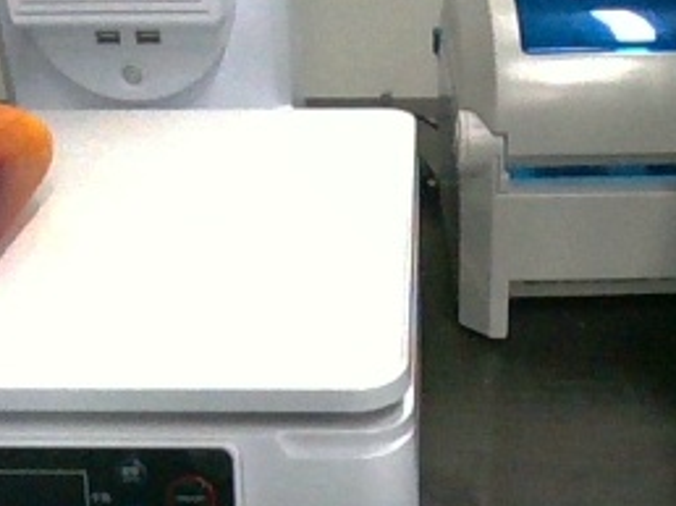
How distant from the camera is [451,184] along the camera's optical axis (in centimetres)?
54.3

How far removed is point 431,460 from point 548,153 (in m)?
0.157

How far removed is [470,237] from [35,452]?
0.812 feet

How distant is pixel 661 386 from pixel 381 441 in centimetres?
18.3

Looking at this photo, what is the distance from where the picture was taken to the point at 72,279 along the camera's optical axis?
0.428 m

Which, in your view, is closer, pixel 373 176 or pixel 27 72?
pixel 373 176

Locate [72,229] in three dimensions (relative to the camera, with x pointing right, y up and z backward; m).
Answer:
(-0.114, 0.009, -0.471)

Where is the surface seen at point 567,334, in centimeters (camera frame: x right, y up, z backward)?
(11.7, -4.2, -53.4)

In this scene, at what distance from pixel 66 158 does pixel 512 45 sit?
0.229 meters

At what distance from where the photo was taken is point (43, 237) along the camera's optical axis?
1.528 ft

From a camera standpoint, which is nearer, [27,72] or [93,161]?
[93,161]

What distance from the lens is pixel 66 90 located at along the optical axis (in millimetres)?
688

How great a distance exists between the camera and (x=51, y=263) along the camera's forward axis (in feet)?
1.447

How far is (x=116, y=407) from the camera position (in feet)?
1.173

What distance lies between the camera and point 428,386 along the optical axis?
500 mm

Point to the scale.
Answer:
(210, 302)

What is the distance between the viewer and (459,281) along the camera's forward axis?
540 millimetres
